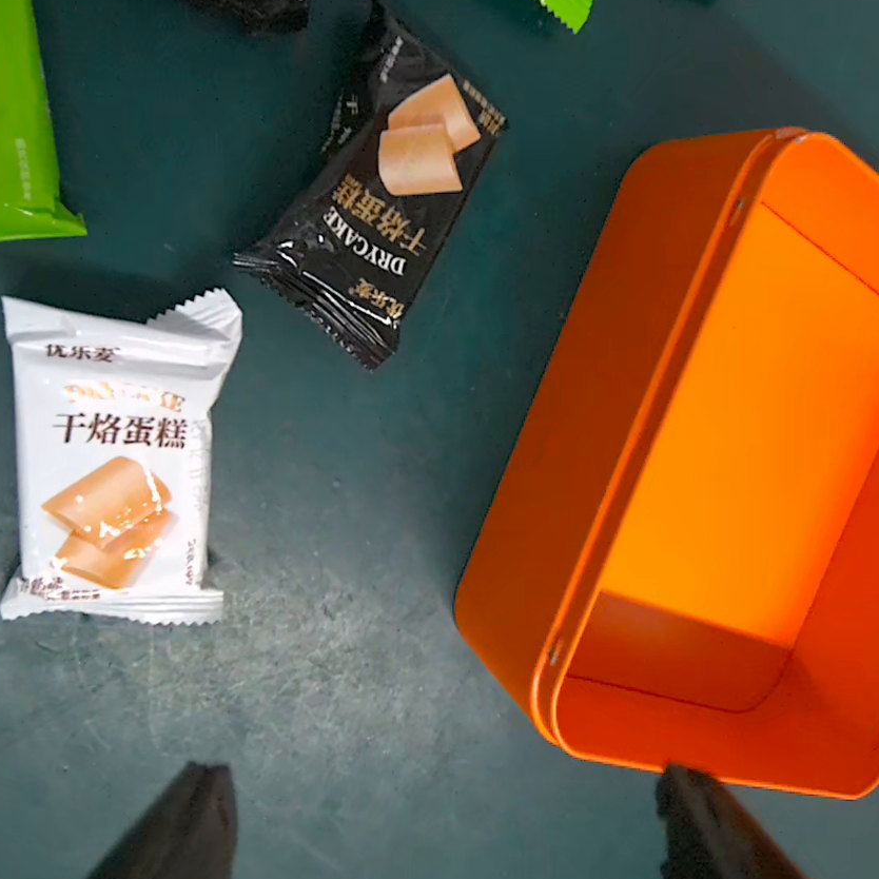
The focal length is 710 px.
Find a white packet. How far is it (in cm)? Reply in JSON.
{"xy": [117, 385], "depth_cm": 17.1}
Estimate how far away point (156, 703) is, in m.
0.209
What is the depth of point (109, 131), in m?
0.173
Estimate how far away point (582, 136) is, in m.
0.227
